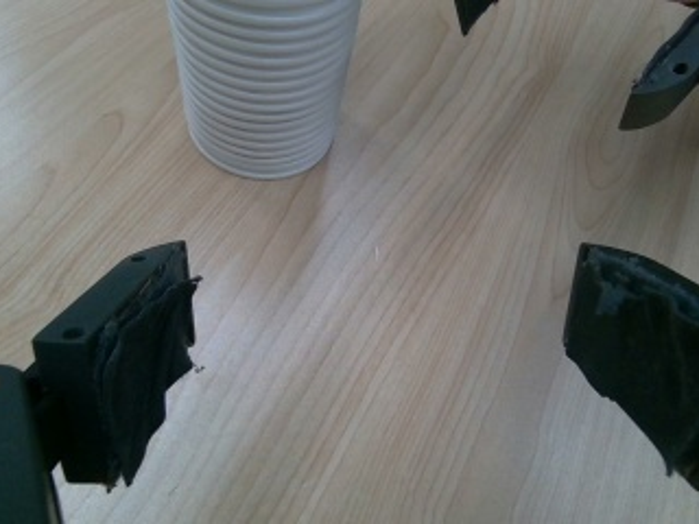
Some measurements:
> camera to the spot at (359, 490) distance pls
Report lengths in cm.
Maybe 16.6 centimetres.
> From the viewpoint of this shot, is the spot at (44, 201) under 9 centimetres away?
No.
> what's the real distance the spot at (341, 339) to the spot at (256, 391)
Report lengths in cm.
3.9 centimetres or so.
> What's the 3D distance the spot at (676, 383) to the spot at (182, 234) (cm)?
About 17.8 centimetres, straight-line.
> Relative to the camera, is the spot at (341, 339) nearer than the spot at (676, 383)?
No.
